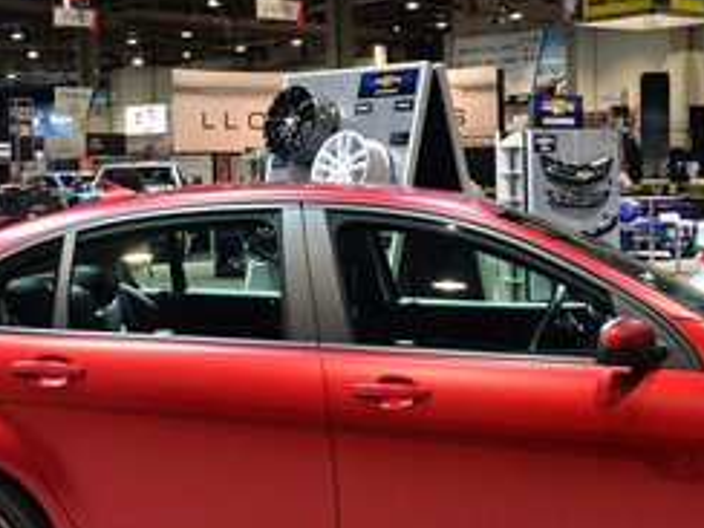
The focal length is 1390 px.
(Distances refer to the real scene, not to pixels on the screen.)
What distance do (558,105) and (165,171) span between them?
26.4 ft

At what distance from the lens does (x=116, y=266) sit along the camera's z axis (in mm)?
4116

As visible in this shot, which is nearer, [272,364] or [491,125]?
[272,364]

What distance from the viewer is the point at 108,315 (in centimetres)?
405

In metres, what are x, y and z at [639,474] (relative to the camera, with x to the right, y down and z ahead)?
(0.75, 0.55, 3.62)

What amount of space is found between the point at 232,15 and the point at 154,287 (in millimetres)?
41537

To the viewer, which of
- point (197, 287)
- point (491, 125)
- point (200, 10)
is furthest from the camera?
point (200, 10)

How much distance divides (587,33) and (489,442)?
130 feet

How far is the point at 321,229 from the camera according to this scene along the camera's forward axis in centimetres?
394

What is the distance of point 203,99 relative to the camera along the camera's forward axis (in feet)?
92.6

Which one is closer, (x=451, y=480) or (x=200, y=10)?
(x=451, y=480)

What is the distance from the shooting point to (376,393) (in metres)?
3.71

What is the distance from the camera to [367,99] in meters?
11.0

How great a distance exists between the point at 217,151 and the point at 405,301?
966 inches

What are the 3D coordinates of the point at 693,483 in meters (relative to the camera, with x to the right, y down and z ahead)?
(0.90, 0.58, 3.60)

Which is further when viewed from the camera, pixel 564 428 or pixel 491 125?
pixel 491 125

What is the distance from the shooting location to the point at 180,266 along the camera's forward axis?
14.4 feet

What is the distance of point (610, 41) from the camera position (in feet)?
136

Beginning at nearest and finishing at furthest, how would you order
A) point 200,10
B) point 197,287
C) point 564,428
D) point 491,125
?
point 564,428 < point 197,287 < point 491,125 < point 200,10

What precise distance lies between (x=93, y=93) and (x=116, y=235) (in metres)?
36.6

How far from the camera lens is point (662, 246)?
1907 cm

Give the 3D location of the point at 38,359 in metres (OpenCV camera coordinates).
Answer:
(-0.86, 0.26, 3.87)

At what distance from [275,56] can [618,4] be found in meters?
31.9
